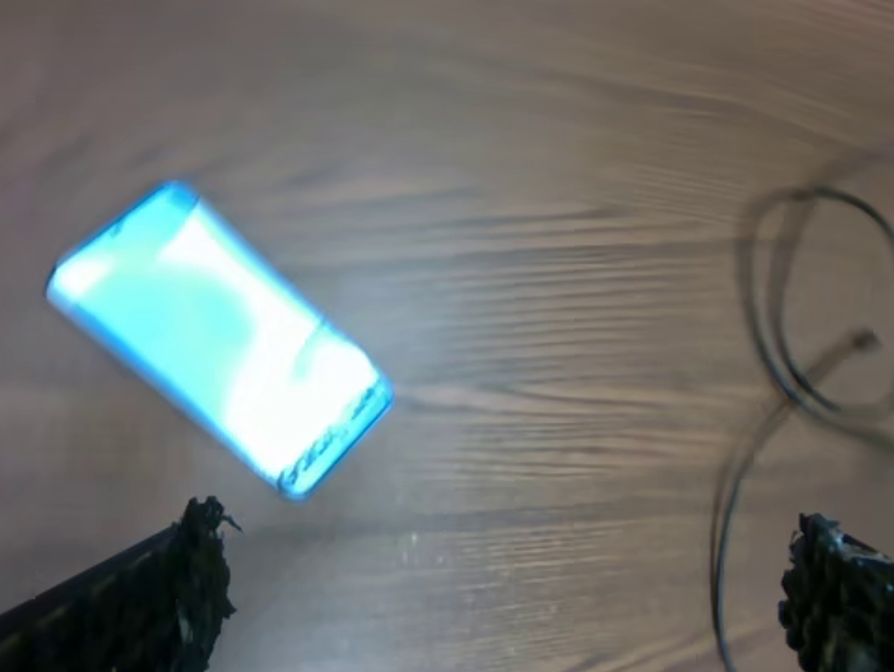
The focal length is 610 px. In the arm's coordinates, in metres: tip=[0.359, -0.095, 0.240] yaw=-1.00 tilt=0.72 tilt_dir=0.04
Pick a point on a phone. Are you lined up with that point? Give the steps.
Phone: at (171, 291)
Where the gripper would land if lowered straight down: (320, 465)
Gap right in the image ≈ -0.075 m
Gap up in the image ≈ 0.084 m
Image right, in the arm's axes = (cos(yaw), sin(yaw)) = (cos(-1.00), sin(-1.00)) = (0.540, -0.841)
Image up, in the arm's axes = (-sin(yaw), cos(yaw)) = (0.841, 0.540)
Move = gap right × image right + gap up × image up = -0.075 × (0.540, -0.841) + 0.084 × (0.841, 0.540) = (0.030, 0.108) m
Goal = tip + move = (0.359, -0.095) + (0.030, 0.108) = (0.389, 0.013) m
Length of the move = √(0.030² + 0.108²) = 0.112 m
Lined up (within 0.02 m)? 0.112 ≥ 0.02, so no
